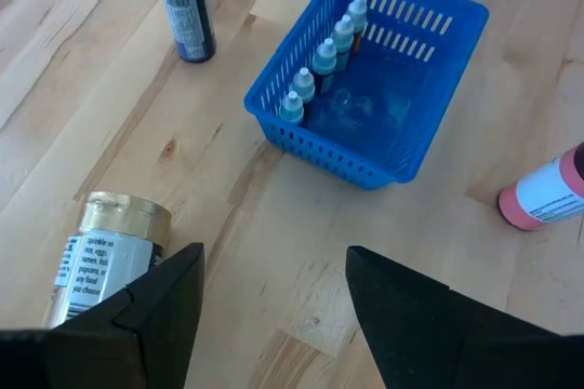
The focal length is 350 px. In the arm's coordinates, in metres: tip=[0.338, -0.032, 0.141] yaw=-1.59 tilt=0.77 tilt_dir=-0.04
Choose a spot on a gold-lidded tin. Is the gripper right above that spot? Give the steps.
Gold-lidded tin: at (115, 249)
Going straight down, the gripper lands at: (256, 310)
Gap right in the image ≈ -0.081 m
Gap up in the image ≈ 0.026 m
Image right, in the arm's axes = (cos(yaw), sin(yaw)) = (cos(-1.59), sin(-1.59)) = (-0.019, -1.000)
Image up, in the arm's axes = (-sin(yaw), cos(yaw)) = (1.000, -0.019)
Move = gap right × image right + gap up × image up = -0.081 × (-0.019, -1.000) + 0.026 × (1.000, -0.019) = (0.028, 0.081) m
New position = tip + move = (0.338, -0.032) + (0.028, 0.081) = (0.366, 0.049) m
Distance to move = √(0.028² + 0.081²) = 0.086 m
Lined up (within 0.02 m)? 0.086 ≥ 0.02, so no
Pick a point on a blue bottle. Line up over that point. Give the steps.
Blue bottle: at (184, 28)
Going straight down, the gripper lands at: (256, 310)
Gap right in the image ≈ -0.054 m
Gap up in the image ≈ 0.204 m
Image right, in the arm's axes = (cos(yaw), sin(yaw)) = (cos(-1.59), sin(-1.59)) = (-0.019, -1.000)
Image up, in the arm's axes = (-sin(yaw), cos(yaw)) = (1.000, -0.019)
Move = gap right × image right + gap up × image up = -0.054 × (-0.019, -1.000) + 0.204 × (1.000, -0.019) = (0.205, 0.050) m
New position = tip + move = (0.338, -0.032) + (0.205, 0.050) = (0.543, 0.018) m
Distance to move = √(0.205² + 0.050²) = 0.211 m
Already lined up (within 0.02 m)? 0.211 ≥ 0.02, so no
